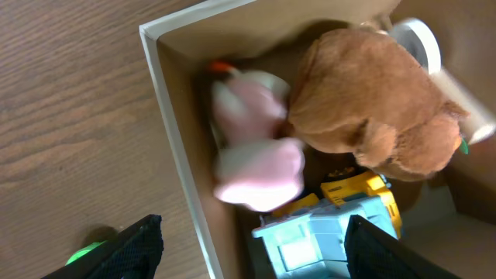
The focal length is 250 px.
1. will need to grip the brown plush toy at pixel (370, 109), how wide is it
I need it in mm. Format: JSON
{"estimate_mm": 99}
